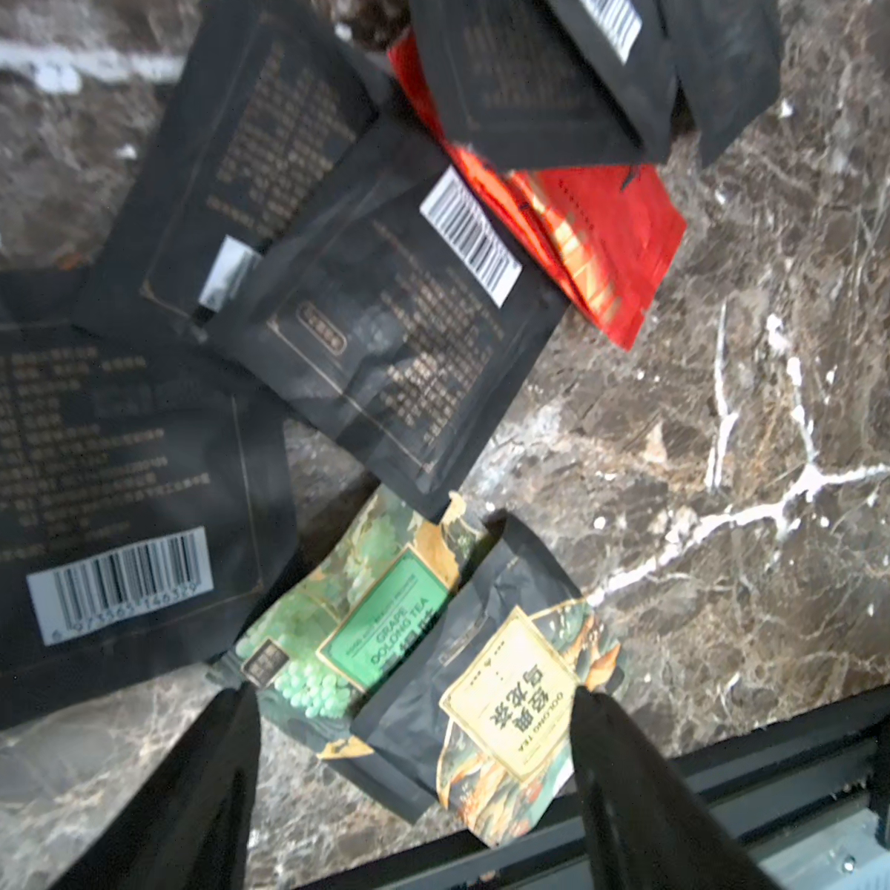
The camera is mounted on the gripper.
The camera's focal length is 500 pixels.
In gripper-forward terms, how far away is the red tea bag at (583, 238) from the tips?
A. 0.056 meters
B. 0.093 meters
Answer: B
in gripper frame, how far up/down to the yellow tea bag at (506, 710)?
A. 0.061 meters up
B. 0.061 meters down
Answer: B
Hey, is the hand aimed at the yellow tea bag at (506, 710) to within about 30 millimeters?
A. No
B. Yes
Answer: A
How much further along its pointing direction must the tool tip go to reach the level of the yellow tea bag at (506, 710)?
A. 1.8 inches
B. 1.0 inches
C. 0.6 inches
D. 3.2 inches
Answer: A
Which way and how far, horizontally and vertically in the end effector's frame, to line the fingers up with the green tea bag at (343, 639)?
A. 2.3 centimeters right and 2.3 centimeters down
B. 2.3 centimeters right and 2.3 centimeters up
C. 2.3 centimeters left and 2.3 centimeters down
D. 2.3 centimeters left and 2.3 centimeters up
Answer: C
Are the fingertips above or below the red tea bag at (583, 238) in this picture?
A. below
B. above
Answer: A
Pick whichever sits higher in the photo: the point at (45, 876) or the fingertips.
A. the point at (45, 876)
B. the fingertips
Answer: B
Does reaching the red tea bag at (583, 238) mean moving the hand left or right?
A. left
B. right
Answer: B
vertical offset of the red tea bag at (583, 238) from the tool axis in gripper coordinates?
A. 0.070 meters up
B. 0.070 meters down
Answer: A
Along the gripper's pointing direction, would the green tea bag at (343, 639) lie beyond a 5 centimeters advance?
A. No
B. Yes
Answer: A
